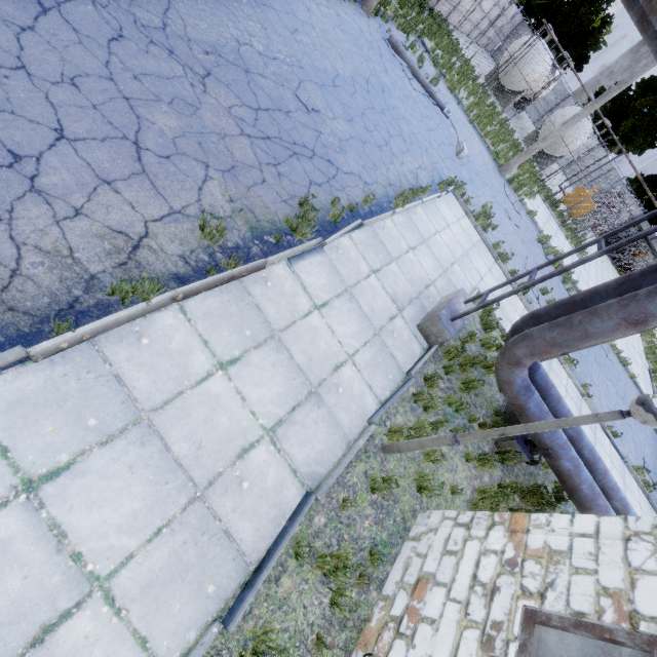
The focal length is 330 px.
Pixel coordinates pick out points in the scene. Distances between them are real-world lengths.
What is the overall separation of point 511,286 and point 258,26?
1095 centimetres

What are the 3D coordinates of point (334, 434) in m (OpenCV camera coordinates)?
(0.08, 1.54, 4.77)

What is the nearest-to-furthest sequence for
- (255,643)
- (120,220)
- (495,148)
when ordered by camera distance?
(255,643) → (120,220) → (495,148)

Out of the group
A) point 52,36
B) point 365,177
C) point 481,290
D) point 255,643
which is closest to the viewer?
point 255,643

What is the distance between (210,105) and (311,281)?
3.62 m

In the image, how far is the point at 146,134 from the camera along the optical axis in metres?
4.75

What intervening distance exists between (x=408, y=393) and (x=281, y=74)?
776cm

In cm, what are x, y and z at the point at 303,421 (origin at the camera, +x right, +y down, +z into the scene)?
(-35, 128, 451)

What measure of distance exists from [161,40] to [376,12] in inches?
503

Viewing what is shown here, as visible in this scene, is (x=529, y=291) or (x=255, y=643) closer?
(x=255, y=643)

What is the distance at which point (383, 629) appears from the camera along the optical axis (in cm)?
384

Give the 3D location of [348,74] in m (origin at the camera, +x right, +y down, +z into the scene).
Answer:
(0.61, -7.80, 10.09)

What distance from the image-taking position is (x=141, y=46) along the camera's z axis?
209 inches

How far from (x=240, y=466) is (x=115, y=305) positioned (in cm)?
231

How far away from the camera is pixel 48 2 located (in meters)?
4.57

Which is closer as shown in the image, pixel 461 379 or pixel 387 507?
pixel 387 507

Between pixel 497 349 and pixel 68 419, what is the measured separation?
889 cm

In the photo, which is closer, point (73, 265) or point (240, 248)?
point (73, 265)

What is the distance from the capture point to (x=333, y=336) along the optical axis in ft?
18.2

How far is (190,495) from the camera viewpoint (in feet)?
11.2

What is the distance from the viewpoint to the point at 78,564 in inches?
108

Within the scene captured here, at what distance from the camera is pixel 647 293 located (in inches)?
192

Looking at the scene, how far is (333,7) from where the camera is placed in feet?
37.6
